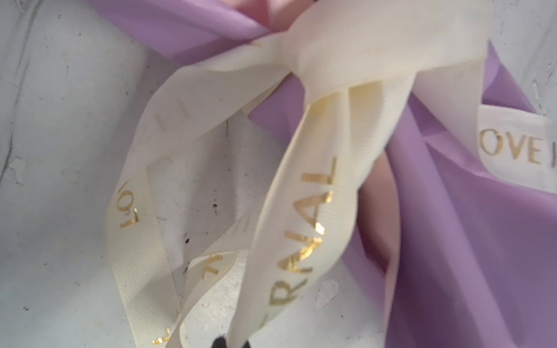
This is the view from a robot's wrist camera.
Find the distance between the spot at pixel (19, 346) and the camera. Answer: 13.1 centimeters
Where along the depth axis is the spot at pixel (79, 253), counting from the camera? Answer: 13.6 centimeters
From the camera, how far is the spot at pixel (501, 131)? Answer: 12.3 centimeters
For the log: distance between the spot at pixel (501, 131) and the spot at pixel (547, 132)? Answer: 1.6 centimeters
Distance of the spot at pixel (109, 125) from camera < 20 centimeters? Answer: yes
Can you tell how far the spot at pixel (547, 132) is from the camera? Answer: 12.6 centimeters
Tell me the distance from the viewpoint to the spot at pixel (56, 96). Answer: 12.8 centimeters
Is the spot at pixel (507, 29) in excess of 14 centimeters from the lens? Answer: yes
